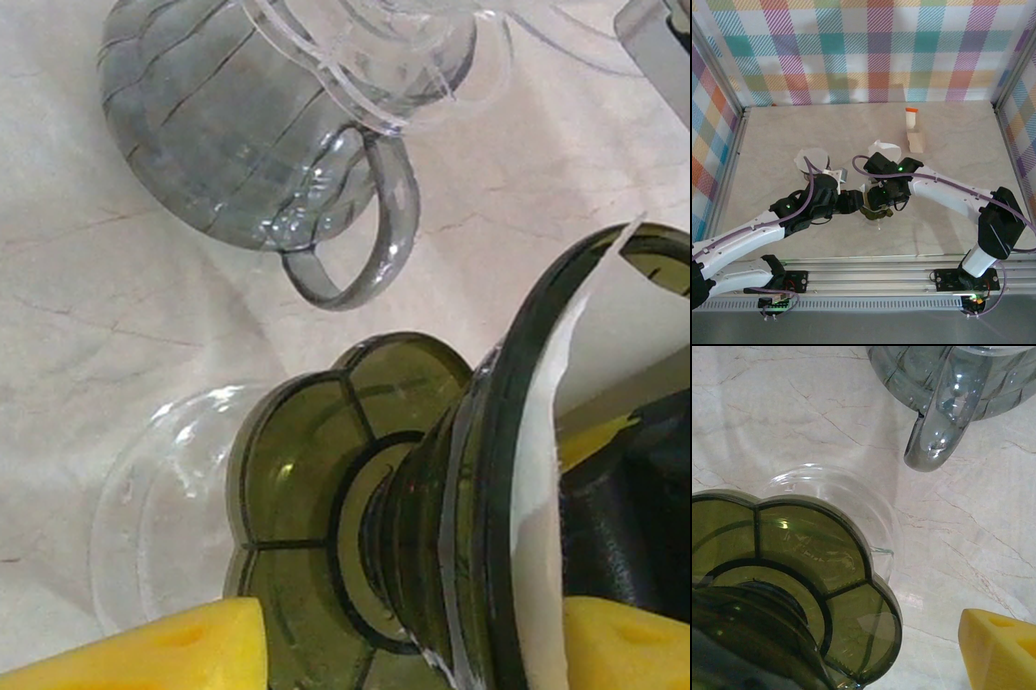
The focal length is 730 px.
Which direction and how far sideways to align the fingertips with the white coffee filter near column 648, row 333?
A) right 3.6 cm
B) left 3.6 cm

A

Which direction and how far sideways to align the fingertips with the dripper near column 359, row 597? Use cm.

Left 1.0 cm

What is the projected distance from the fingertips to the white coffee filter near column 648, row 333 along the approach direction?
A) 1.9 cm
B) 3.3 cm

B

